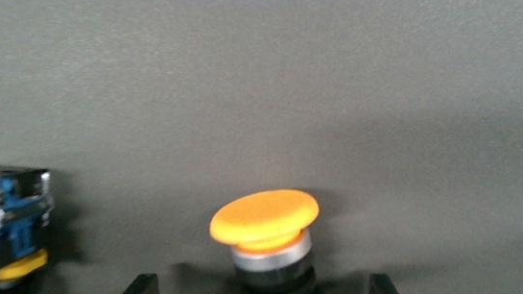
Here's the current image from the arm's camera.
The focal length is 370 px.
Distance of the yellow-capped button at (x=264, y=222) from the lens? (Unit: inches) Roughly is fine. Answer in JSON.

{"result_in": 5}

